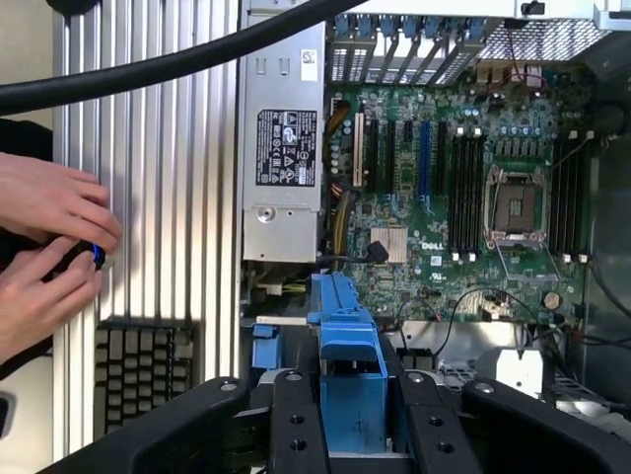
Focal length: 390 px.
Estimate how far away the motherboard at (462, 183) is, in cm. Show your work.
Real size ≈ 29.6 cm
Opposite edges: (462, 80), (462, 320)
Apparent size = 320 − 80 = 240 px
Distance = focal length × real size / apparent size = 390 × 29.6 / 240 = 48.1 cm
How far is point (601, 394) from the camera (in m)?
0.446
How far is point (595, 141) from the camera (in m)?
0.467
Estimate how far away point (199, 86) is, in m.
0.494
